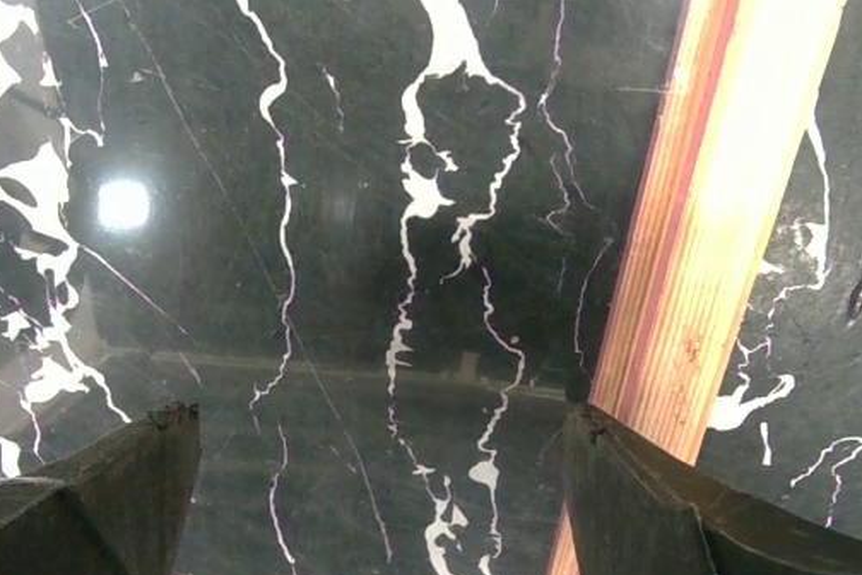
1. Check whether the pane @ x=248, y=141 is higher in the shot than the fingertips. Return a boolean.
True.
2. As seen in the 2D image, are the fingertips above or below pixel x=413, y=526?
The fingertips appear above pixel x=413, y=526 in the 2D image.
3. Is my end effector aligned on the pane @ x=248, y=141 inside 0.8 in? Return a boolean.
False
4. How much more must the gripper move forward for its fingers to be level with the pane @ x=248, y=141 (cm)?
Something like 4.7 cm.
